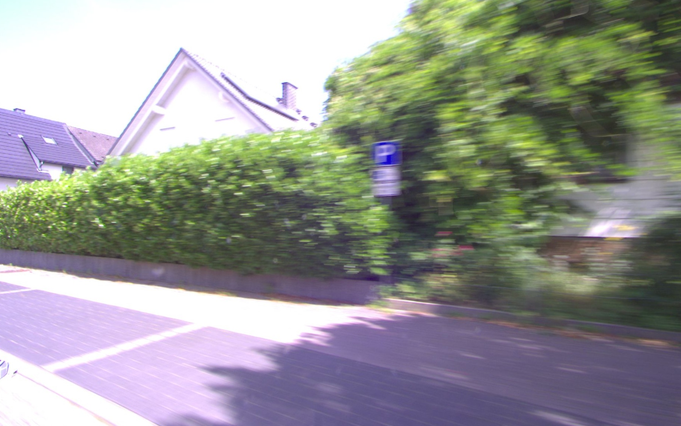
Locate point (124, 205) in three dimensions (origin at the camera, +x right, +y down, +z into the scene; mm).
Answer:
(-5168, -172, 8747)

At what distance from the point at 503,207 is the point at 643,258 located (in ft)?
6.41

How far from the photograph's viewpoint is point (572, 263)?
699cm

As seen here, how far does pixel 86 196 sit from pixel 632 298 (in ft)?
38.2

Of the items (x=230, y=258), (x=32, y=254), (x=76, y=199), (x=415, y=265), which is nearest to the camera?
(x=415, y=265)

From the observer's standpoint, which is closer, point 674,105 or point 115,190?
point 674,105

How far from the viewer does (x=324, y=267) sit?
21.3ft

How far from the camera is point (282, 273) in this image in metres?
7.13

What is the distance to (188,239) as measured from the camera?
7.95 m

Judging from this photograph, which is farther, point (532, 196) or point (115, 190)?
point (115, 190)

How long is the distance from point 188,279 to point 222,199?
2.64 metres

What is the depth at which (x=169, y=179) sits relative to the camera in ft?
26.1

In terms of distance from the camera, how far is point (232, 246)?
740cm

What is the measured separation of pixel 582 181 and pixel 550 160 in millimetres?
1339

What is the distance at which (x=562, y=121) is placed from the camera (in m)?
6.68

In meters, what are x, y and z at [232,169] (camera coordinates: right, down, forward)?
(-2.07, -0.79, 7.02)

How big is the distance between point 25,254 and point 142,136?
24.1ft

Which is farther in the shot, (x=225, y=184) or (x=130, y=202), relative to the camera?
(x=130, y=202)

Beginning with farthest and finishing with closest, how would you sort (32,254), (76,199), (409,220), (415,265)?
(32,254) → (76,199) → (409,220) → (415,265)

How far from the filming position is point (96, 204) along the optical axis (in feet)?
30.0

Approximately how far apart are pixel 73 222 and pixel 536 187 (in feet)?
38.5

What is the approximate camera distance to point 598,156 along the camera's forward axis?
7.15 m

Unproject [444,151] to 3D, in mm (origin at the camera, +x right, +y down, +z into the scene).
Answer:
(1711, -973, 6053)
